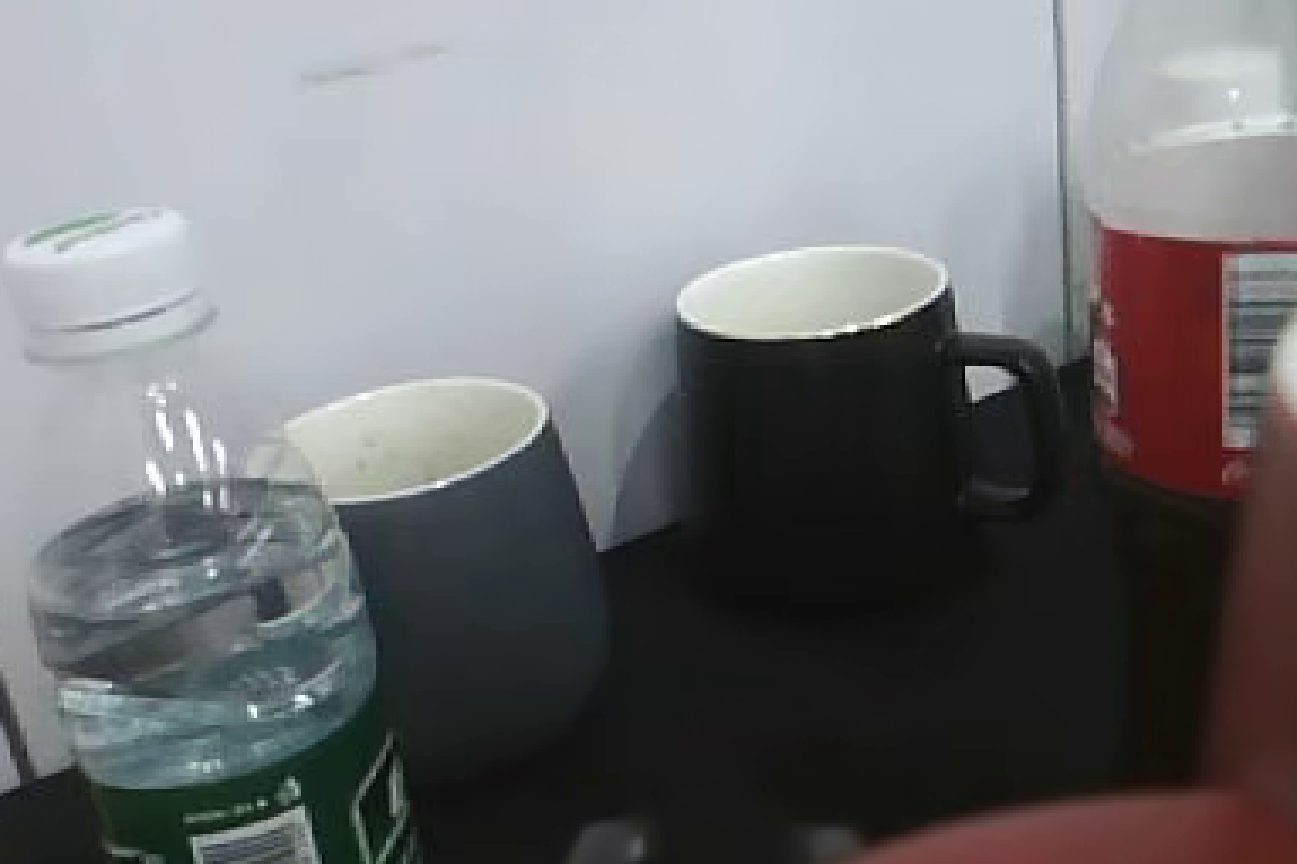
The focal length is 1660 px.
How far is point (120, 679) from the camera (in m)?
0.28
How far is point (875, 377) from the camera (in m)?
0.43
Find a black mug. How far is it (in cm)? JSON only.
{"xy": [827, 354], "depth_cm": 42.9}
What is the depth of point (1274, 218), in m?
0.24
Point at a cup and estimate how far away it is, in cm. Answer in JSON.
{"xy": [513, 659], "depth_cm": 39.9}
